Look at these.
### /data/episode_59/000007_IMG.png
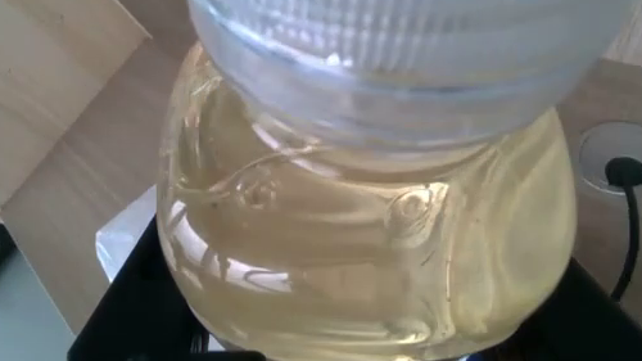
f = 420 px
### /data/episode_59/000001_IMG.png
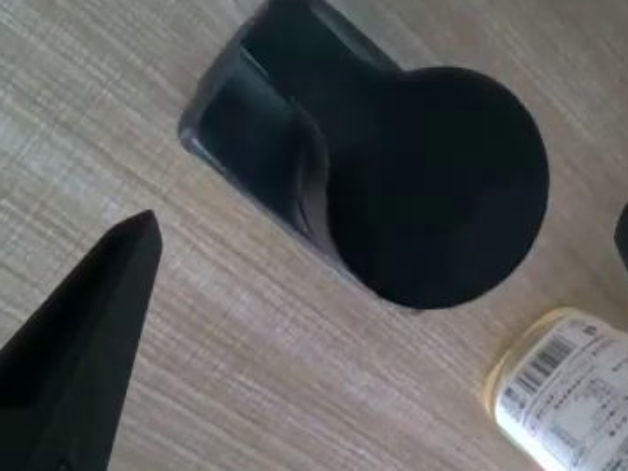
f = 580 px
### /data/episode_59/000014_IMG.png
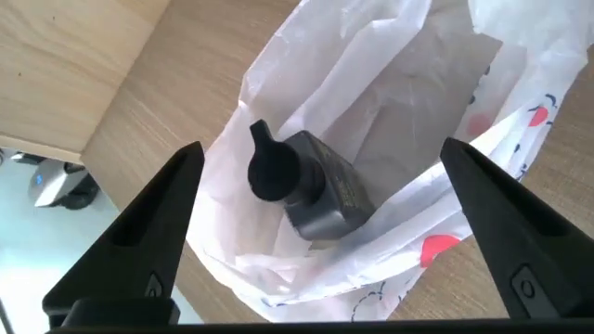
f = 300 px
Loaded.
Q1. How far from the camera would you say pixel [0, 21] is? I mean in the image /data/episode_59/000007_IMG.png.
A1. Its depth is about 0.47 metres.

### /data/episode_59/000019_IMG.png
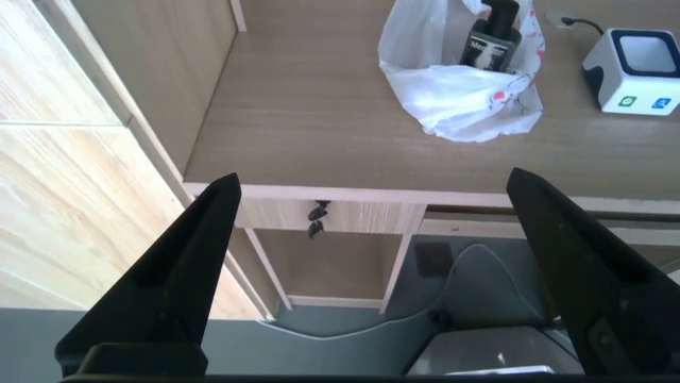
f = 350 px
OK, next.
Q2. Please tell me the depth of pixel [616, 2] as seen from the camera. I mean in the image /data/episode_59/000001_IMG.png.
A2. About 0.22 metres.

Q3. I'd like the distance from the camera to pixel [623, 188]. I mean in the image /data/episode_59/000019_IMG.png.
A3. That's 0.44 metres.

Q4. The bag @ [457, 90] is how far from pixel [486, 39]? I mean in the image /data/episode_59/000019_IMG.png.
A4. The distance is about 0.09 metres.

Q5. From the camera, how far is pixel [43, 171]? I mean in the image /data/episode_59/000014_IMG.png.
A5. About 1.45 metres.

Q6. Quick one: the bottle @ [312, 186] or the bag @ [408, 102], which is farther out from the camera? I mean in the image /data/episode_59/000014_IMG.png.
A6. I'd go with the bag.

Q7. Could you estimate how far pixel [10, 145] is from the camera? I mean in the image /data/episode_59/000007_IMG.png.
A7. 0.54 metres or so.

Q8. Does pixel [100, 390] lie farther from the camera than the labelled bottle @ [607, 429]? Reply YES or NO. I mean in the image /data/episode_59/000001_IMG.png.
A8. NO

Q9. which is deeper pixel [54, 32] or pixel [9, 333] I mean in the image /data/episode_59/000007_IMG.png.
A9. Pixel [9, 333] is the farther one.

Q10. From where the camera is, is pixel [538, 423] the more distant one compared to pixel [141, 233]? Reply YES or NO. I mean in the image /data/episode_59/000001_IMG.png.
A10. YES

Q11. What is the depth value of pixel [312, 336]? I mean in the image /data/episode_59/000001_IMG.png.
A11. It's 0.22 metres away.

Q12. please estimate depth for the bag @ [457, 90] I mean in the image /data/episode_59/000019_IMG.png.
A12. Looks like 0.43 metres.

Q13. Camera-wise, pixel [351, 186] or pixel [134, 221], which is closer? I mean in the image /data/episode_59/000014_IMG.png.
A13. It's pixel [134, 221].

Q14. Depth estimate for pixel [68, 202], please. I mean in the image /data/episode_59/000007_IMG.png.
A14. Maybe 0.51 metres.

